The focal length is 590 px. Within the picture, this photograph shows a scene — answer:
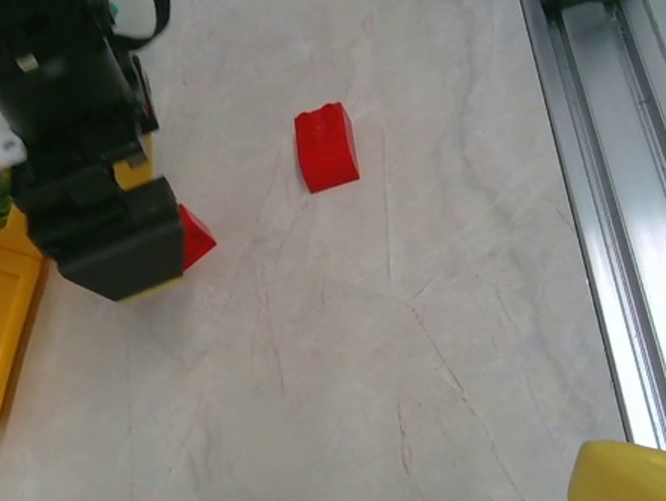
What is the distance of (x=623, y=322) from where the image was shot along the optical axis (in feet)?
0.91

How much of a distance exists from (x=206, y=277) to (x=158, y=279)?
0.281ft

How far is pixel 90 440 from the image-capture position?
34.2 centimetres

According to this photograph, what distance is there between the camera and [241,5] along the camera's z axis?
473 mm

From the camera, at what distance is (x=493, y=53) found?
36.7 cm

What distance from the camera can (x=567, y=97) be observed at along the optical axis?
340 mm

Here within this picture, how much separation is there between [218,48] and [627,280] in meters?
0.33

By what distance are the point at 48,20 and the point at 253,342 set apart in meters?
0.20

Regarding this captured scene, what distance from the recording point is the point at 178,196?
40.5 cm

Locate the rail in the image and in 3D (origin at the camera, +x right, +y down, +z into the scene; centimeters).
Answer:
(641, 188), at (14.9, -3.0, 30.3)

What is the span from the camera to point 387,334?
1.019 feet

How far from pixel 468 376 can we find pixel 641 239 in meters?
0.10

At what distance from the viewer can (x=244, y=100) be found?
424 mm

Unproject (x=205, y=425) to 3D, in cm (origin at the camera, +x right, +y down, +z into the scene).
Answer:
(-7.1, 9.7, 32.2)

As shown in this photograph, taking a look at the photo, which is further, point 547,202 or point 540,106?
point 540,106

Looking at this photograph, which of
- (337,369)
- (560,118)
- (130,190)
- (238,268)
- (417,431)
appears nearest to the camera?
(130,190)

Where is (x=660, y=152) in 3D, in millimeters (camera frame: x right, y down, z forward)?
(161, -48, 308)

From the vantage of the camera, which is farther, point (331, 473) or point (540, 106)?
point (540, 106)
